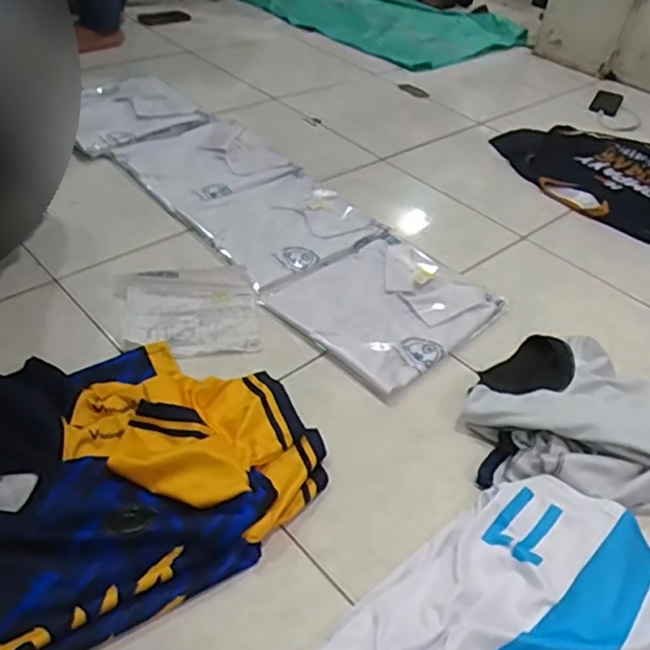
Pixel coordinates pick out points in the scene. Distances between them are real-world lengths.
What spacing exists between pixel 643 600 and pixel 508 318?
1.541 feet

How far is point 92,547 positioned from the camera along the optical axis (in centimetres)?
66.3

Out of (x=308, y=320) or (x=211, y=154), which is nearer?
(x=308, y=320)

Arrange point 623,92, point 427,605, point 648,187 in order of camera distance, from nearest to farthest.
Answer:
point 427,605
point 648,187
point 623,92

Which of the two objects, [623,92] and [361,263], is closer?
[361,263]

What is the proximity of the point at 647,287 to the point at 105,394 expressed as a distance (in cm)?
92.7

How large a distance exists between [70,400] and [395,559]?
43.0 cm

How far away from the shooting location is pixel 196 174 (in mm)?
1196

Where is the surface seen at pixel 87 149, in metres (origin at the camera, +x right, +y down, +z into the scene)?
(-0.424, -0.314, 1.128)

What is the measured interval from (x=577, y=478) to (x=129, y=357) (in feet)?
1.962

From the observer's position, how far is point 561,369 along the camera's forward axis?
36.54 inches

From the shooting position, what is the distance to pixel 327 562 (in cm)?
71.4

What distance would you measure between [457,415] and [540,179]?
0.687 metres

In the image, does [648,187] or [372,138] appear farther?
[372,138]

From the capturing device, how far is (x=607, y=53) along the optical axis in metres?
1.814

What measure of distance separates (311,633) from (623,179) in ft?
4.018

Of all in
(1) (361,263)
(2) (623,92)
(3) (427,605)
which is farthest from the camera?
(2) (623,92)

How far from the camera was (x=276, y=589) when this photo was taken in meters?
0.680

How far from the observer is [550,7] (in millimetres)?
1869

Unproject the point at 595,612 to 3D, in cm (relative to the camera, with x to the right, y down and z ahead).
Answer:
(27.8, 29.6, 64.9)

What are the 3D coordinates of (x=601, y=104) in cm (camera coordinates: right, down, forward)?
(75.8, -60.5, 173.1)

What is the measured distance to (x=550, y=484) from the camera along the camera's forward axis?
2.558 ft

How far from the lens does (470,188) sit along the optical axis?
1448 mm
